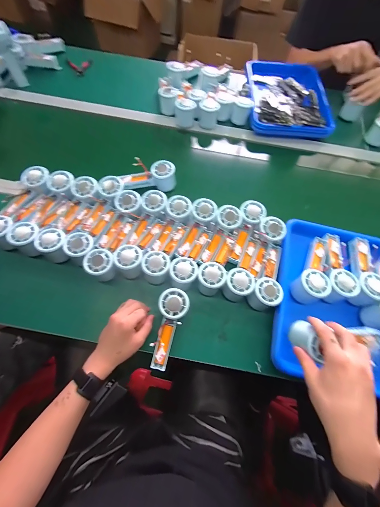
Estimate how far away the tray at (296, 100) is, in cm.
74.3
